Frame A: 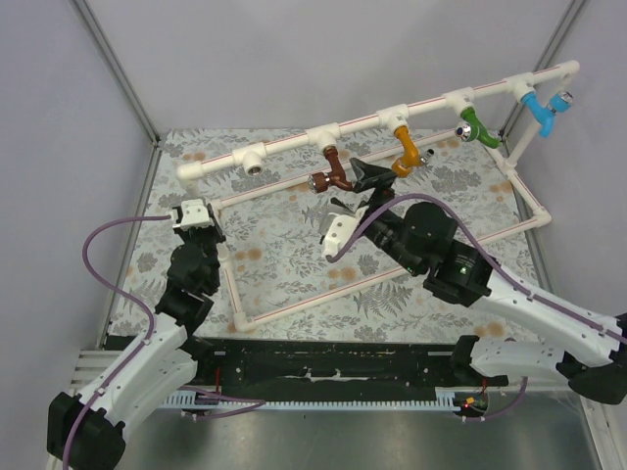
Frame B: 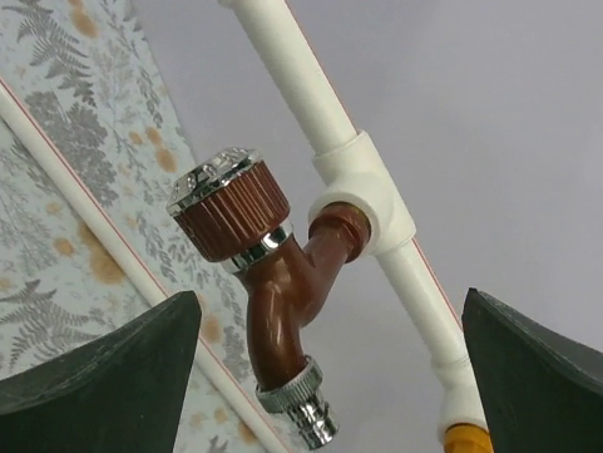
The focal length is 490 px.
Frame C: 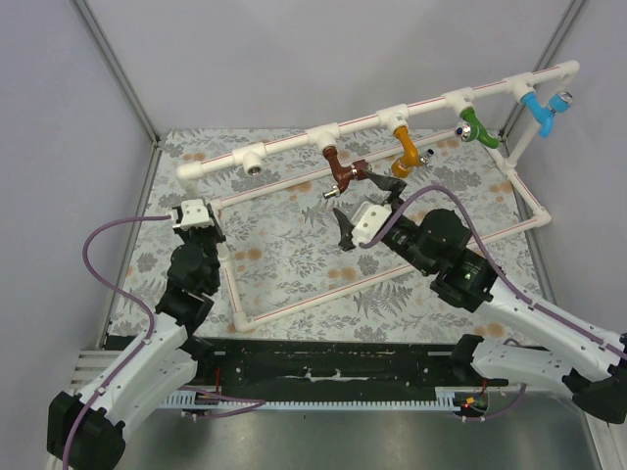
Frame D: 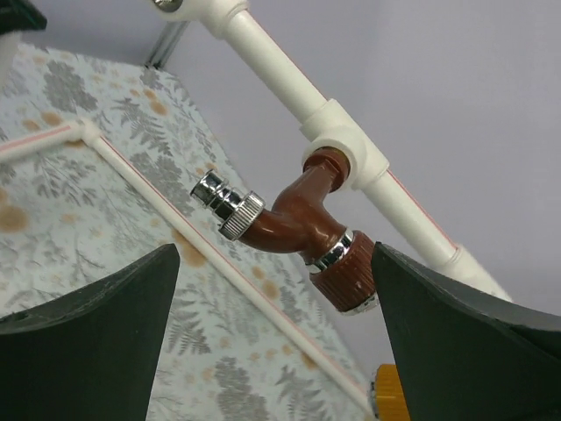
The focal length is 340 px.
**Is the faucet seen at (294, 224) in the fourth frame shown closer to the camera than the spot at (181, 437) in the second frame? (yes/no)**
Yes.

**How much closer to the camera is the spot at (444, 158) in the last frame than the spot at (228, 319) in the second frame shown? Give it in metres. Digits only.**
0.143

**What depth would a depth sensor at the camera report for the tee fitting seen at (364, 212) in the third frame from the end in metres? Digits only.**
0.237

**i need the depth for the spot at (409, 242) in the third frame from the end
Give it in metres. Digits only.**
0.273

